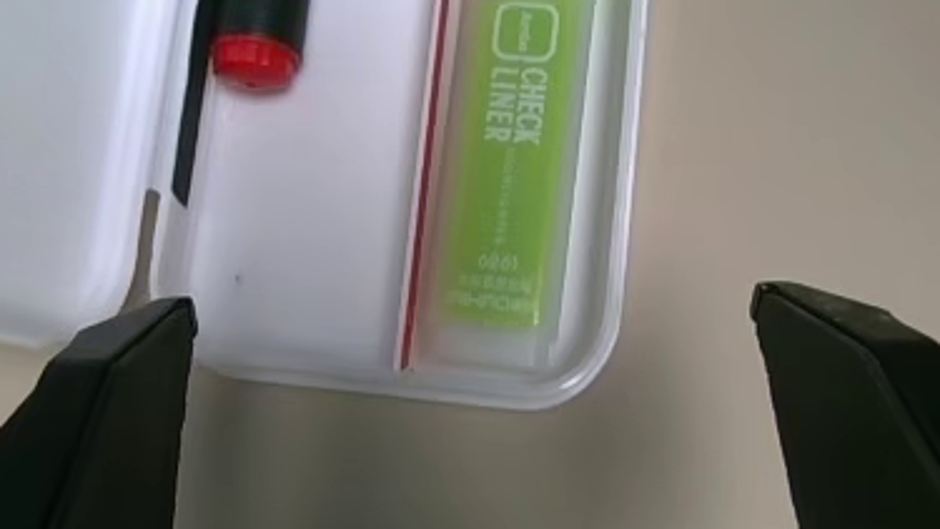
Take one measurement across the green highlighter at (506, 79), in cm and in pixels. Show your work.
Actual size ≈ 2.4 cm
Edge pixels: (454, 74), (586, 89)
Size in pixels = √((586 - 454)² + (89 - 74)²) = 133 px
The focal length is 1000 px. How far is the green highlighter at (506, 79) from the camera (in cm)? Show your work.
Depth = focal length × actual size / size in pixels = 1000 × 2.4 / 133 = 18.0 cm
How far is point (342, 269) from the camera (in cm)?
19.0
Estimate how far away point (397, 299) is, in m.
0.188
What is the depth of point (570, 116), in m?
0.181
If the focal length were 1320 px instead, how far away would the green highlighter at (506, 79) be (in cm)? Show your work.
Depth = focal length × actual size / size in pixels = 1320 × 2.4 / 133 = 23.8 cm
